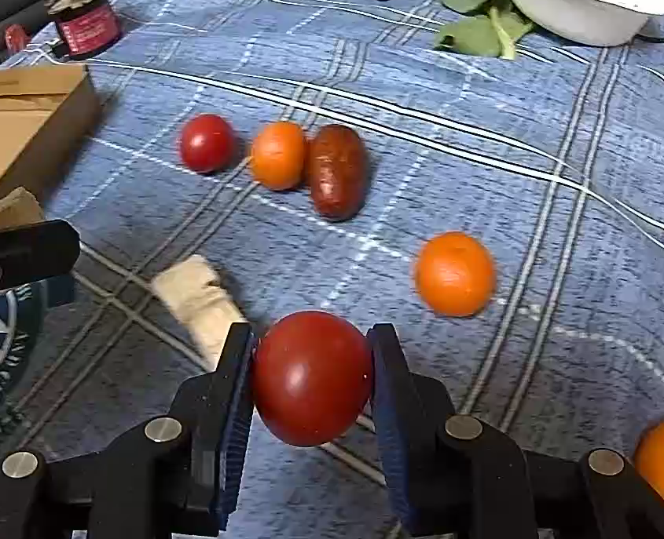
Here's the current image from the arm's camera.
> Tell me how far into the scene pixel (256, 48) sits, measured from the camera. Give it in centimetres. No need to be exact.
about 32 centimetres
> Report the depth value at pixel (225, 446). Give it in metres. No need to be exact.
about 0.08 metres
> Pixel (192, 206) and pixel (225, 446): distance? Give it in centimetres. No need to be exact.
about 18 centimetres
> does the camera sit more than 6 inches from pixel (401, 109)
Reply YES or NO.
YES
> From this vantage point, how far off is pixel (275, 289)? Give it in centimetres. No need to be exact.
about 20 centimetres
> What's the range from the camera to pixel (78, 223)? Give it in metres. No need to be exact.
about 0.24 metres
